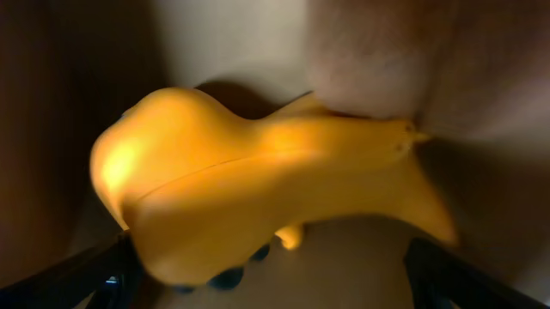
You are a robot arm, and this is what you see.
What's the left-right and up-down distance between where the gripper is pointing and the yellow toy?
left 1.7 centimetres; up 2.9 centimetres
